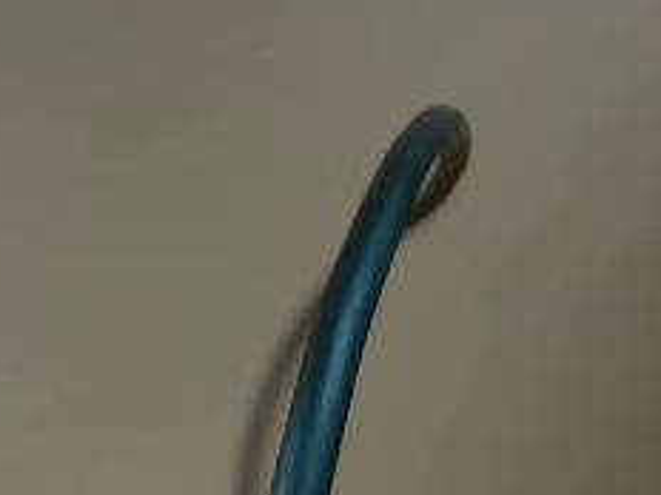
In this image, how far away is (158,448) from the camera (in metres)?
0.496

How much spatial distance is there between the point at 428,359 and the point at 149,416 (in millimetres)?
153

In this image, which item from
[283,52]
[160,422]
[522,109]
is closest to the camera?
[283,52]

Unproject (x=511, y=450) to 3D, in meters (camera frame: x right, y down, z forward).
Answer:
(0.105, 0.120, 0.539)

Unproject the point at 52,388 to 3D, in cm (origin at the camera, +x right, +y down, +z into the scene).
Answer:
(-14.5, 7.3, 46.7)

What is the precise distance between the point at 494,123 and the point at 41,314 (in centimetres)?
23.5

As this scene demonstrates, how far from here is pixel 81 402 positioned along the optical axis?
474mm

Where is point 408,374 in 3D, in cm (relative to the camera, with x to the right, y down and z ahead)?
(4.2, 6.9, 50.1)

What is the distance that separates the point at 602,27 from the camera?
1.419 feet

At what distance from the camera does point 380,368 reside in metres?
0.497

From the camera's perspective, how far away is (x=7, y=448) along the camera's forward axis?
0.480 metres

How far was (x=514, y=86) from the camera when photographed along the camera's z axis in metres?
0.437

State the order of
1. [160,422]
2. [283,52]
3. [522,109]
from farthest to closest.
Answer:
1. [160,422]
2. [522,109]
3. [283,52]

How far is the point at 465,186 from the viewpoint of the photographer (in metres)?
0.457

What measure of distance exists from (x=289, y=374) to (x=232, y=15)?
0.609ft

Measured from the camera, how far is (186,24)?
401mm

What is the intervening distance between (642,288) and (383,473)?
0.175 meters

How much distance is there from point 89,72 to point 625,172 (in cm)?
25.8

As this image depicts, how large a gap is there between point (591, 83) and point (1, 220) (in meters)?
0.279

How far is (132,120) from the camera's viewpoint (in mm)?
415

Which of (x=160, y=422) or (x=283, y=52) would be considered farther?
(x=160, y=422)

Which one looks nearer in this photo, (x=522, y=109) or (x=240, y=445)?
(x=522, y=109)

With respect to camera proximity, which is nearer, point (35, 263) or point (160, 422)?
point (35, 263)
